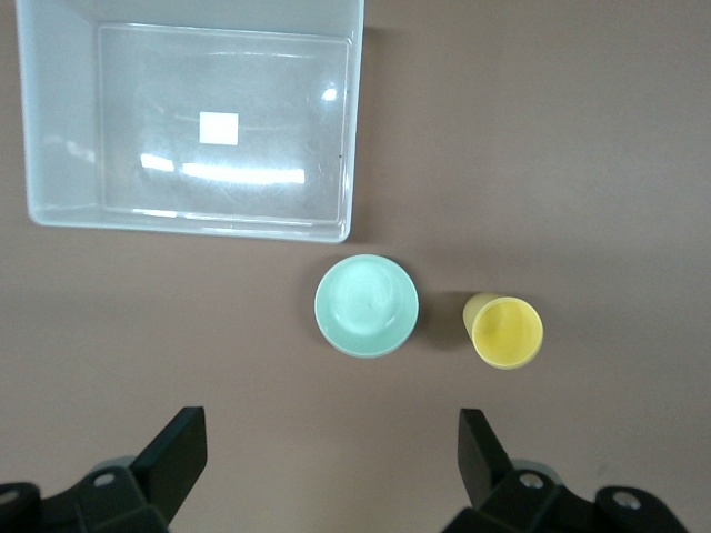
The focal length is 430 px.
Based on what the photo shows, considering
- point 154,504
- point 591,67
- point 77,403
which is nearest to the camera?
point 154,504

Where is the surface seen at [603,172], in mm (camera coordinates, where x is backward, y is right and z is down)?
(-518, 296, -120)

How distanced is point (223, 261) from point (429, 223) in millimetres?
257

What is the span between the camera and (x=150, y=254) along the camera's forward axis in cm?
52.9

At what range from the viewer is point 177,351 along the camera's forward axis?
548 mm

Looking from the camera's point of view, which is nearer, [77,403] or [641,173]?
[641,173]

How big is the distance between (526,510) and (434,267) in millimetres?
448

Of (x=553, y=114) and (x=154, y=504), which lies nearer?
(x=154, y=504)

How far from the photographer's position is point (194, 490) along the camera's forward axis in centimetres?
57.7

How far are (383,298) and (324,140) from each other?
8.05 inches

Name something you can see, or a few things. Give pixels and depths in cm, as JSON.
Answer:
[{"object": "bowl", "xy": [367, 305], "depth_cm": 54.3}, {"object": "cup", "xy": [507, 331], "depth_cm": 51.4}, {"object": "tub", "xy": [267, 122], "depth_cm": 50.8}]

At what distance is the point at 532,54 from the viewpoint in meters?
0.498

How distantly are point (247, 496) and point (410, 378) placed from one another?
0.904 ft

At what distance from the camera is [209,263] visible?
532 mm

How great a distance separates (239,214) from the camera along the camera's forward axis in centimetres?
52.5

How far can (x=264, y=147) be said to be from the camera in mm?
512

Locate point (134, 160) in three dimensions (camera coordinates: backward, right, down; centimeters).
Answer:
(-51.4, -26.9, -13.3)

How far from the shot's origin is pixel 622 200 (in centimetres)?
52.3
